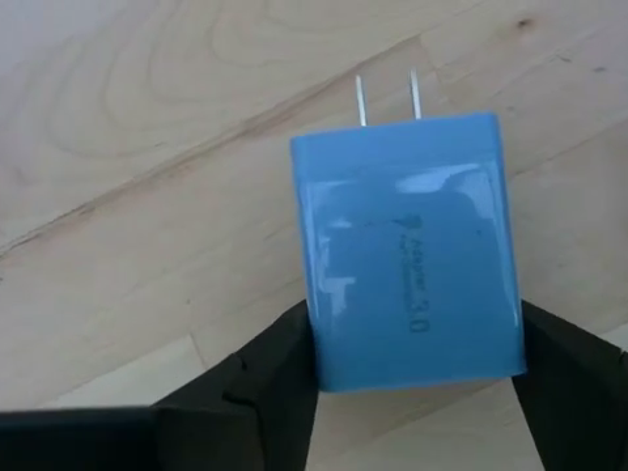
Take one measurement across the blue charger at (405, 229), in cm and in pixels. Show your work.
Physical size ~ 5.4 cm
Edges: (394, 125), (423, 385)
Size in pixels = sqrt((423 - 394)**2 + (385 - 125)**2) = 262 px
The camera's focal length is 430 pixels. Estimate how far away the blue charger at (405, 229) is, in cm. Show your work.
Distance = focal length * physical size / size in pixels = 430 * 5.4 / 262 = 8.9 cm
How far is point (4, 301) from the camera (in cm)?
12.5
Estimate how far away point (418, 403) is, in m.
0.12
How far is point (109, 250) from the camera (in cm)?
12.3
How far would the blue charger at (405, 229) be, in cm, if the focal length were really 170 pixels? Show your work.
Distance = focal length * physical size / size in pixels = 170 * 5.4 / 262 = 3.5 cm
